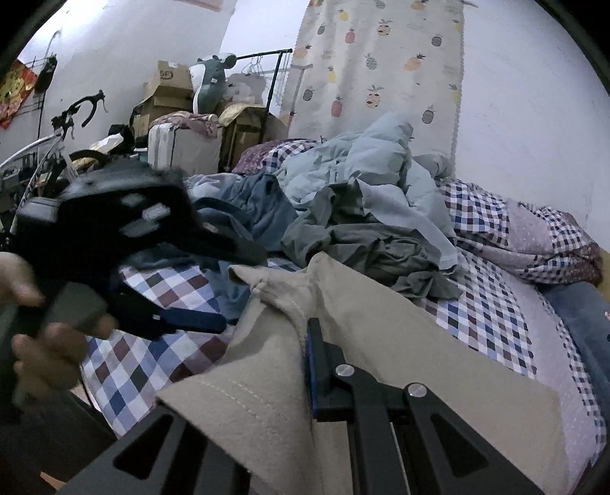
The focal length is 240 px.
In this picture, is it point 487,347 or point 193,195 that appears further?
point 193,195

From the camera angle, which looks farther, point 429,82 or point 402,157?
point 429,82

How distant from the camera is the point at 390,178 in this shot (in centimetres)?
59.8

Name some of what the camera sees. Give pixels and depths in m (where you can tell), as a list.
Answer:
- beige garment (381,342)
- checked bedding (492,304): 0.422 m

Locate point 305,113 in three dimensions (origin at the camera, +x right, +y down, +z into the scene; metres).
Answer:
(0.030, -1.014, 1.358)

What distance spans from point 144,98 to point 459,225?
2.007 meters

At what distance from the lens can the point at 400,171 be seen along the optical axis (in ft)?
2.031

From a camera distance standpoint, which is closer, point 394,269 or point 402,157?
point 394,269

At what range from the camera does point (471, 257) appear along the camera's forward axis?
666 millimetres

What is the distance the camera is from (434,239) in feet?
1.618

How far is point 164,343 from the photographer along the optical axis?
0.209 metres

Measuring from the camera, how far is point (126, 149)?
1.150 meters

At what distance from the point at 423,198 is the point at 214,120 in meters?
1.240

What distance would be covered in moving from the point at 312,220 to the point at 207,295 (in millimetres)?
292

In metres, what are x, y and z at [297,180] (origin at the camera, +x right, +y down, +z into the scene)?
(-0.011, -0.277, 0.756)

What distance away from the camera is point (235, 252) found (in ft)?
0.482

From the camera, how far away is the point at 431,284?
0.368 m

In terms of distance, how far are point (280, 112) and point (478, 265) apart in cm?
155.4
